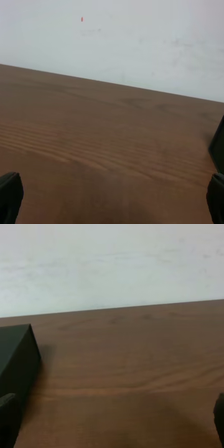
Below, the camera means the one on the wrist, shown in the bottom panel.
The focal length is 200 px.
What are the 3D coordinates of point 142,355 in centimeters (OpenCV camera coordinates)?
(6.0, 3.9, 40.3)

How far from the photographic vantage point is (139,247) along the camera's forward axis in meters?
0.544

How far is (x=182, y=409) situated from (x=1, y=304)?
1.943ft

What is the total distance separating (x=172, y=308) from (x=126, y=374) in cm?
30.6

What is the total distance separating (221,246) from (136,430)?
0.532 metres

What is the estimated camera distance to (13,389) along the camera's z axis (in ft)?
0.932

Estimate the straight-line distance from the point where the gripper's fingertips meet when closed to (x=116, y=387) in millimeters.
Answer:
246

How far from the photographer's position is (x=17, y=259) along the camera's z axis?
55.9 cm

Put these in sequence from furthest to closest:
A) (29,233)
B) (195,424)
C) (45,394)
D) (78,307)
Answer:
(78,307), (29,233), (45,394), (195,424)

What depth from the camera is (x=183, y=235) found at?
20.80 inches

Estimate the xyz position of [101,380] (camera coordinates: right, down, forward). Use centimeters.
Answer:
(-1.8, 7.7, 35.3)

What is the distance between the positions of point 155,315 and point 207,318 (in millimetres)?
132

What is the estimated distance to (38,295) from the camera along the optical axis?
611mm

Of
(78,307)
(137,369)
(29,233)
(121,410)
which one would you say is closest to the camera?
(121,410)

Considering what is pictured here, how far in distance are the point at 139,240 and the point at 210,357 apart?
0.353m

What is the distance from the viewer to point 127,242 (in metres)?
0.537

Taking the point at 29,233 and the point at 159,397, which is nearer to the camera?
the point at 159,397

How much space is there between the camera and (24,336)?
34.0cm

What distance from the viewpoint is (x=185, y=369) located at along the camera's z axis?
14.03 inches

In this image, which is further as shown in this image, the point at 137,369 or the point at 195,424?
the point at 137,369

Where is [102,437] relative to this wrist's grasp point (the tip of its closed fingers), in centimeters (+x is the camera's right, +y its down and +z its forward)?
(-1.4, 9.7, 16.7)

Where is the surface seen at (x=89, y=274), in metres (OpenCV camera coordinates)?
(-0.065, -0.176, 0.580)

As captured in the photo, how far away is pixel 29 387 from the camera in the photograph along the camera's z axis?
34.1cm

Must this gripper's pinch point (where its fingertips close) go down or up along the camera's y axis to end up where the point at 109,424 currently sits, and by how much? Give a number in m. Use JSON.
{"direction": "down", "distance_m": 0.087}

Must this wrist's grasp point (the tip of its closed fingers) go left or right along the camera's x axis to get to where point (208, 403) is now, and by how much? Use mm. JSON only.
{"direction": "right", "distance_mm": 140}

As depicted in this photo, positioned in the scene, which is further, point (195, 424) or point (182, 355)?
point (182, 355)

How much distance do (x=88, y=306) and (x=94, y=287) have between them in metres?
0.066
